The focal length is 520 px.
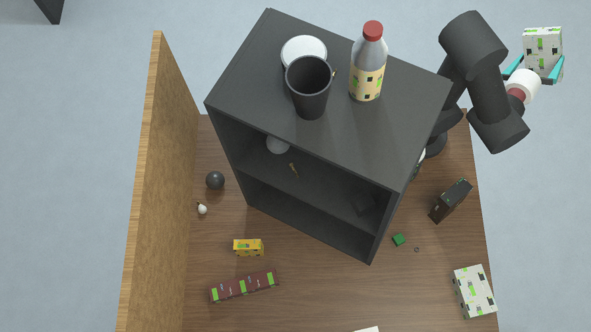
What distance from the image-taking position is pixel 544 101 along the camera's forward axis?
2531 mm

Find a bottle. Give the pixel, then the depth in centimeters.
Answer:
(367, 64), 80.9 centimeters

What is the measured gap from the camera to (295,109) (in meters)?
0.911

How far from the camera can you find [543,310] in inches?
84.97

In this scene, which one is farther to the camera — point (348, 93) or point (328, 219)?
point (328, 219)

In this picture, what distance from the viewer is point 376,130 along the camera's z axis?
0.907m

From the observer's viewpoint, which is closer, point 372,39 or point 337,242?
point 372,39

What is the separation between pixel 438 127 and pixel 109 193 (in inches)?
66.68

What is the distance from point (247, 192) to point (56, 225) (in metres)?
1.421

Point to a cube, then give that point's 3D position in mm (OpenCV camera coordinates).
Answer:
[398, 239], at (284, 202, 1415)

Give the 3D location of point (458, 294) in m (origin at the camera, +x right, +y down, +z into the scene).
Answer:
(0.426, 0.335, 1.344)

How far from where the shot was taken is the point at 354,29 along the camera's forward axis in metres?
2.748

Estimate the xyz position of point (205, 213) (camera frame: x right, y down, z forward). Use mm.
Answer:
(-262, 139, 1498)

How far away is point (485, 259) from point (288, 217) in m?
0.553

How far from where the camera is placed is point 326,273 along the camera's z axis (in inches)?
55.74

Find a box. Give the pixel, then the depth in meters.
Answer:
(450, 200), 1.307 meters

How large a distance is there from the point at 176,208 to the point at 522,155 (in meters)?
1.760

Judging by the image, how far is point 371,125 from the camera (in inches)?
35.87

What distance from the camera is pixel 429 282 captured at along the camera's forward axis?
139.2 centimetres

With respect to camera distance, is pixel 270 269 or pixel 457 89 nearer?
pixel 457 89
